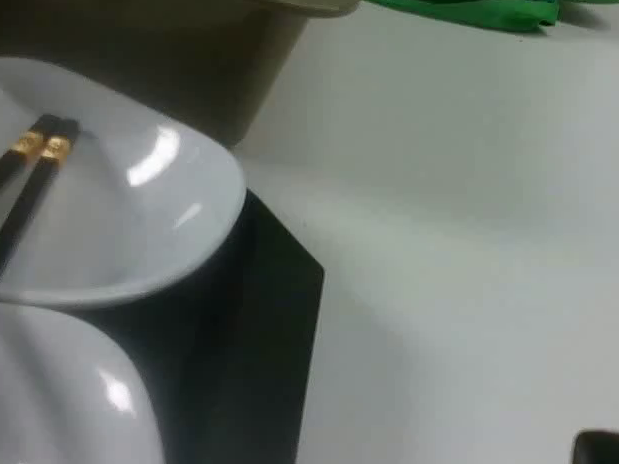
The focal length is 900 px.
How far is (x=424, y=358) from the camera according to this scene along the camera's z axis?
0.35 meters

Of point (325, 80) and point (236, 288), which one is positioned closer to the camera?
point (236, 288)

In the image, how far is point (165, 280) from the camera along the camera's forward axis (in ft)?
1.01

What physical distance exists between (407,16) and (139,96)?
0.27 m

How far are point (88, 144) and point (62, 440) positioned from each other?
0.472 feet

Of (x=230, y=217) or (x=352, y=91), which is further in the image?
(x=352, y=91)

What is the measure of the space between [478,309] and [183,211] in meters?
0.13

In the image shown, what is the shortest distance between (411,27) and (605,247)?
225mm

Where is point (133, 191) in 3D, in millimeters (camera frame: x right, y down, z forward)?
(-67, -15, 354)

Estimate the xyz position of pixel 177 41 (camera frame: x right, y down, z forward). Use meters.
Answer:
(-0.053, -0.077, 0.378)

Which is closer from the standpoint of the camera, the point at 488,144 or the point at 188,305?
the point at 188,305

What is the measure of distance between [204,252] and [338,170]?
5.39 inches

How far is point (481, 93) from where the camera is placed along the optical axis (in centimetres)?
55.4

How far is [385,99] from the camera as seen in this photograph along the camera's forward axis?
515 mm

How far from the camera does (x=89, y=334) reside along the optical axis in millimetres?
274

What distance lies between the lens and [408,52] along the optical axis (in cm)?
57.3

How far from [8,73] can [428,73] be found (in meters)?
0.27

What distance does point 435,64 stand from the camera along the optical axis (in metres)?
0.57

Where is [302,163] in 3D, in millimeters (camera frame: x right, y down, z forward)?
(-3, -33, 440)

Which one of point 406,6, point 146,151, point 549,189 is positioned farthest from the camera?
point 406,6

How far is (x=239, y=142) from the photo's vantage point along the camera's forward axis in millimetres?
437

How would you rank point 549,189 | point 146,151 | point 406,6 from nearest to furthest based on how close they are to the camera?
point 146,151 < point 549,189 < point 406,6

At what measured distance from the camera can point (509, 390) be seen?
1.150 ft
